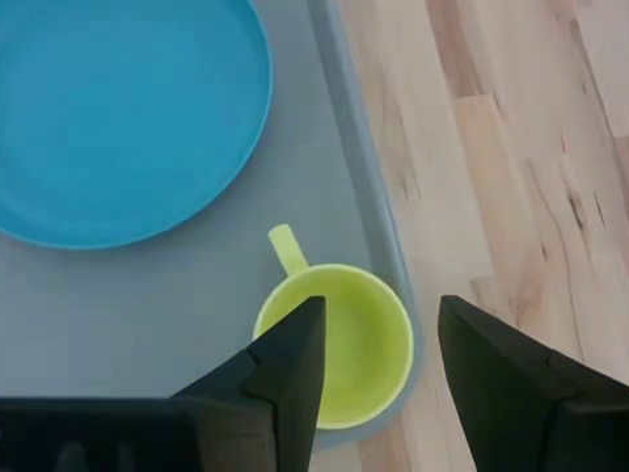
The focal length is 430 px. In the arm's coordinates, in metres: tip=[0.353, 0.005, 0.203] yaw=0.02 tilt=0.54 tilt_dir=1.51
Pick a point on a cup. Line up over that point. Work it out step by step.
Cup: at (368, 321)
Going straight down, the gripper lands at: (344, 312)
Offset right in the picture ~ 0.017 m
Offset up in the picture ~ -0.006 m
Picture right, in the arm's axes = (cos(yaw), sin(yaw)) = (cos(0.02), sin(0.02)) = (1.000, 0.020)
Picture up, in the arm's axes = (-sin(yaw), cos(yaw)) = (-0.020, 1.000)
Move = offset right * picture right + offset up * picture up = 0.017 * (1.000, 0.020) + (-0.006) * (-0.020, 1.000) = (0.017, -0.006) m
New position = tip + move = (0.353, 0.005) + (0.017, -0.006) = (0.370, -0.001) m
Length of the move = sqrt(0.017**2 + (-0.006)**2) = 0.018 m
Lined up before moving (within 0.02 m)? 0.018 < 0.02, so yes
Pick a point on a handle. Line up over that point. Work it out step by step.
Handle: at (281, 235)
Going straight down, the gripper lands at: (344, 312)
Offset right in the picture ~ -0.039 m
Offset up in the picture ~ 0.044 m
Picture right, in the arm's axes = (cos(yaw), sin(yaw)) = (cos(0.02), sin(0.02)) = (1.000, 0.020)
Picture up, in the arm's axes = (-sin(yaw), cos(yaw)) = (-0.020, 1.000)
Move = offset right * picture right + offset up * picture up = -0.039 * (1.000, 0.020) + 0.044 * (-0.020, 1.000) = (-0.040, 0.043) m
New position = tip + move = (0.353, 0.005) + (-0.040, 0.043) = (0.313, 0.048) m
Length of the move = sqrt((-0.040)**2 + 0.043**2) = 0.059 m
Lined up before moving (within 0.02 m)? 0.059 >= 0.02, so no
